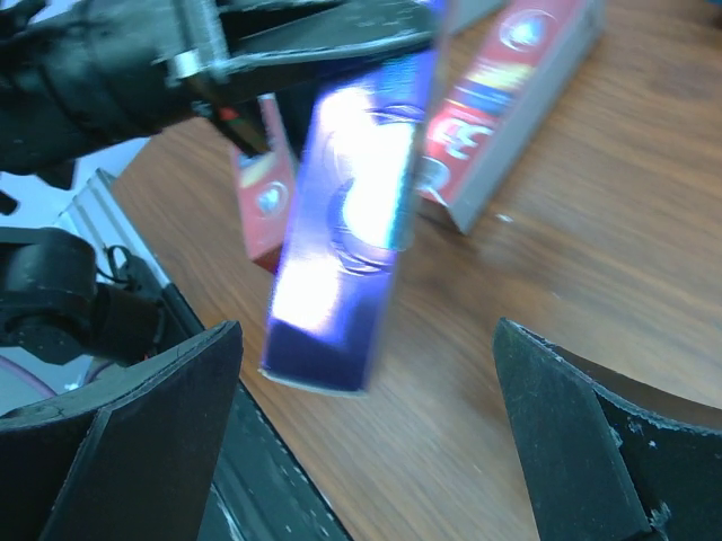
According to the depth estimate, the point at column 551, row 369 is 104 mm from the camera.
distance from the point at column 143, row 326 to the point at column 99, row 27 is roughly 271 mm
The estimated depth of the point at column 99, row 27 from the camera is 176 mm.
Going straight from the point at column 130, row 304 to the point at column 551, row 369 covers 372 mm.
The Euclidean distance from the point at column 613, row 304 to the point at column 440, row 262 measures 115 mm.
